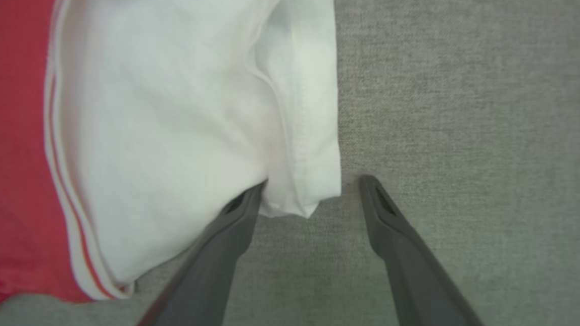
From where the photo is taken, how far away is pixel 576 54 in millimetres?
82

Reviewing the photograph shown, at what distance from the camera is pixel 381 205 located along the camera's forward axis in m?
0.085

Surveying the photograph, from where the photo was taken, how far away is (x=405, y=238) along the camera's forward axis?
0.235ft

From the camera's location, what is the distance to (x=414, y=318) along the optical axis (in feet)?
0.191

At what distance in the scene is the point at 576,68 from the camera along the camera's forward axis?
0.271 feet
